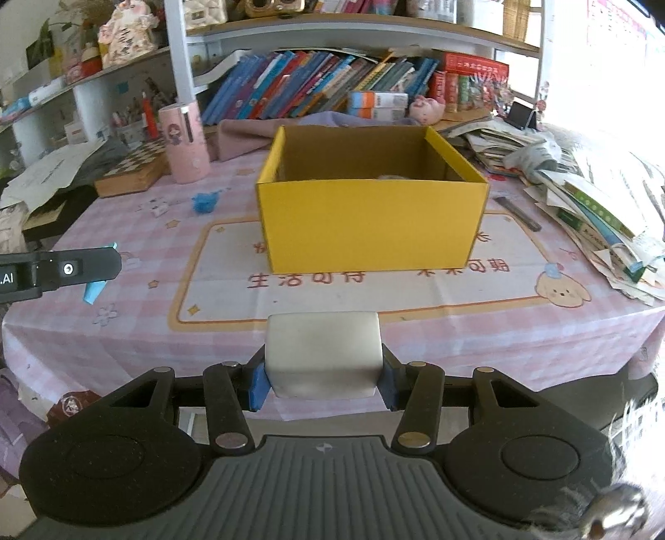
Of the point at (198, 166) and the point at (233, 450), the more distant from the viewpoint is the point at (198, 166).
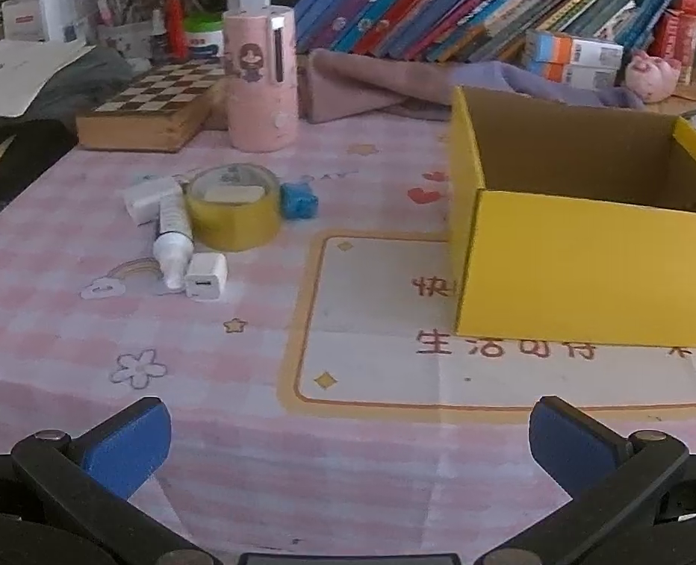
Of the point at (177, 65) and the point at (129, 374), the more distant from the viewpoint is the point at (177, 65).
